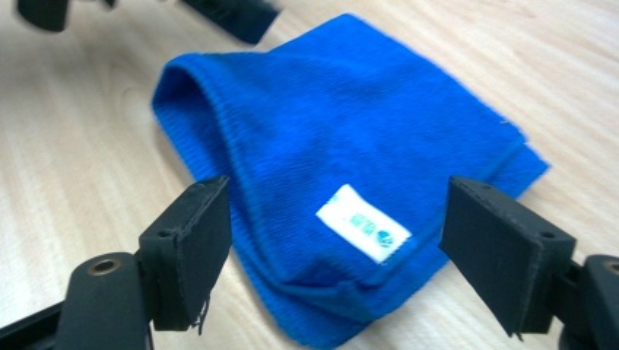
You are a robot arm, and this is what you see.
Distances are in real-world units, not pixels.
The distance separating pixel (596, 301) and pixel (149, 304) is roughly 3.2 inches.
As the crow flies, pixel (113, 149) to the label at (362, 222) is 5.5 inches.
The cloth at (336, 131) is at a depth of 6.5 inches.
